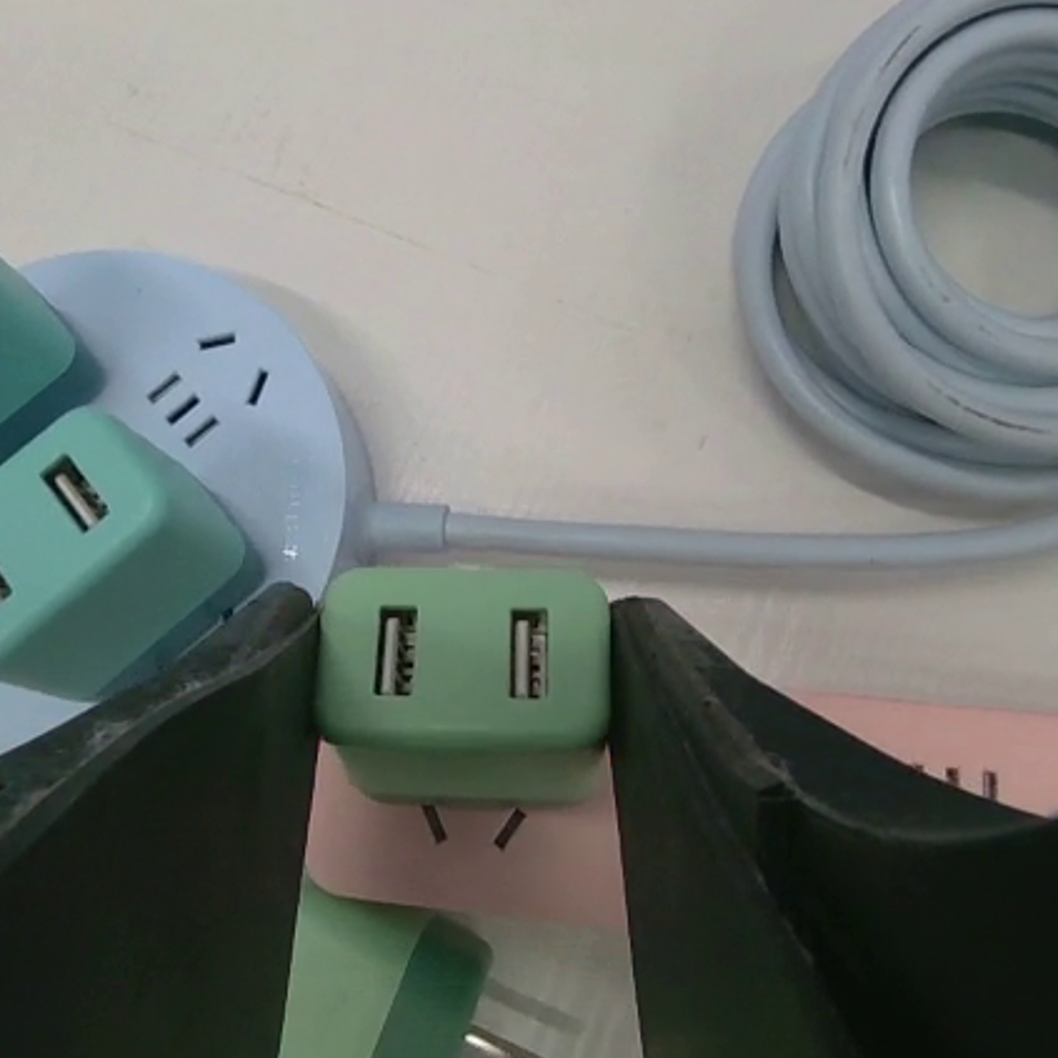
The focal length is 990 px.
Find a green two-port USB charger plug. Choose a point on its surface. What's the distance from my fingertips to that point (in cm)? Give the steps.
Where the fingertips would meet: pixel (464, 620), depth ≈ 14.9 cm
Green two-port USB charger plug: pixel (466, 656), depth ≈ 12.9 cm
Ahead = object depth − fingertip depth = 12.9 − 14.9 = -2.0 cm
Right of the fingertips ≈ 0.1 cm
Down from the fingertips ≈ 0.2 cm
Straight-line distance = √(ahead² + right² + down²) = √((-2.0)² + 0.1² + 0.2²) = 2.0 cm
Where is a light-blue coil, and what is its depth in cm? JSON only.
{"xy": [1041, 231], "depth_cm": 22.5}
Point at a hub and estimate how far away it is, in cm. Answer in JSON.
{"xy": [273, 406], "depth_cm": 19.5}
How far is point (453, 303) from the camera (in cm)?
22.9
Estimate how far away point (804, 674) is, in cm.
20.4
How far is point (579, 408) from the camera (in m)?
0.22
